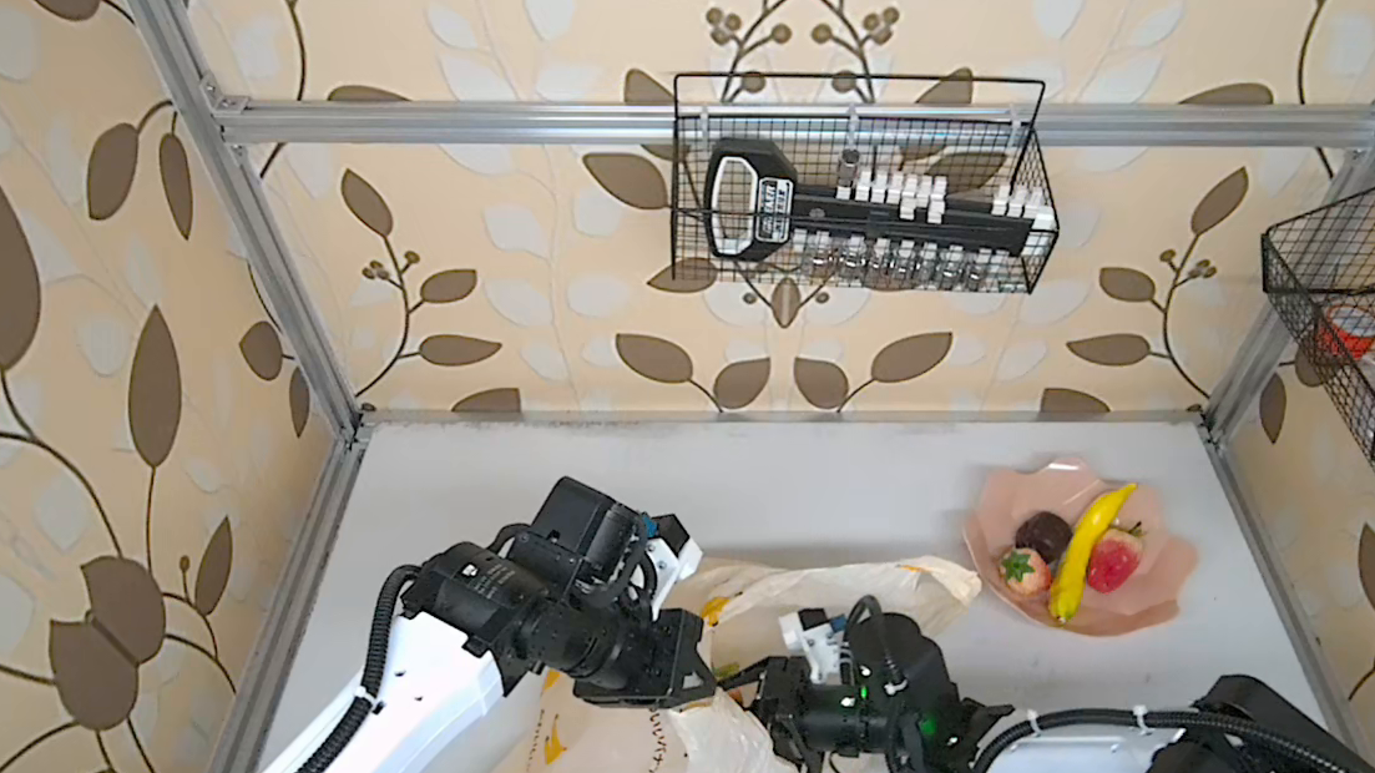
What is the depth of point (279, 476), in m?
1.074
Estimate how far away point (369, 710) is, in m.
0.470
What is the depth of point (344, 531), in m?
1.124
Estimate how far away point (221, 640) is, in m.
0.984
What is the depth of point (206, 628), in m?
0.969
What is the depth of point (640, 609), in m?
0.643
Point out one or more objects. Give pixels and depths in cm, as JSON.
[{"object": "pink wavy fruit plate", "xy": [999, 501], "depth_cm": 109.4}]
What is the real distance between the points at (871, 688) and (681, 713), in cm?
14.7
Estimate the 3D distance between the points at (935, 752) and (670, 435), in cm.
62.7
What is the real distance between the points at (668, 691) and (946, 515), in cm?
58.0
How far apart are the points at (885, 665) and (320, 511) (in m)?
0.835
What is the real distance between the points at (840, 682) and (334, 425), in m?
0.814
